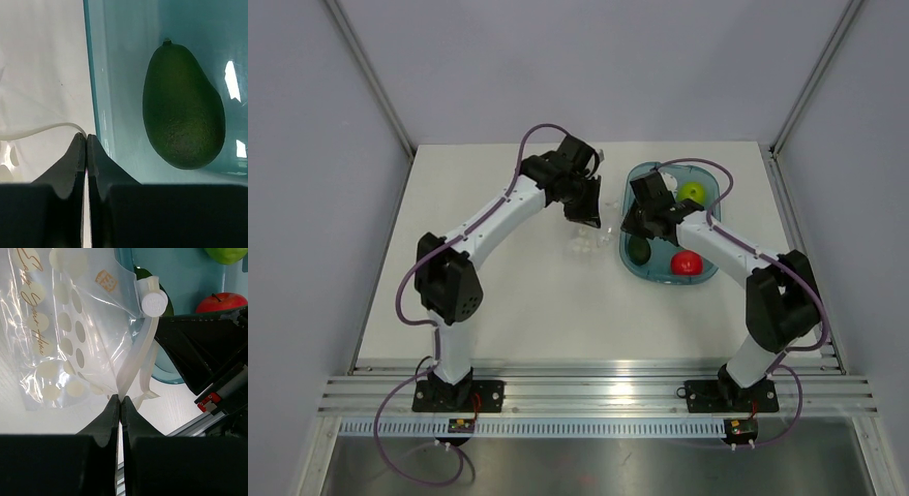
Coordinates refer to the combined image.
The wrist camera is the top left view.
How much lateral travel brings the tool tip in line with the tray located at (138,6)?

That's 1.8 inches right.

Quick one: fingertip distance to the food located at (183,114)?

It's 2.9 inches.

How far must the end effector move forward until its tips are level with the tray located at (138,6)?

Estimated 5.2 inches.

